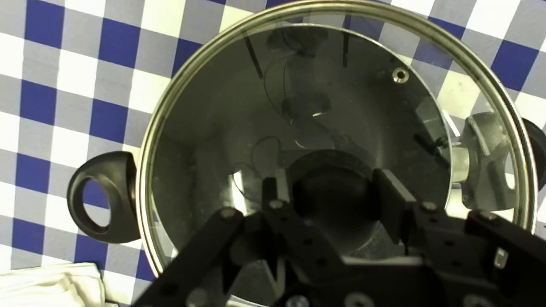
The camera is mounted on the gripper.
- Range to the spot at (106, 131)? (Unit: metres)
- Approximately 0.354 metres
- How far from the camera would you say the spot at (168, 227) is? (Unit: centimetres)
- Approximately 21.7 centimetres
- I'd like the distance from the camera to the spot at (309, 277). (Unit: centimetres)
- Approximately 8.3 centimetres
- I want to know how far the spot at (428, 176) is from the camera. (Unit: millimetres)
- Approximately 200 millimetres
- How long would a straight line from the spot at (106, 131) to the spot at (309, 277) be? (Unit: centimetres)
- Approximately 34.1 centimetres
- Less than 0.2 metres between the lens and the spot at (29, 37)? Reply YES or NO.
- NO
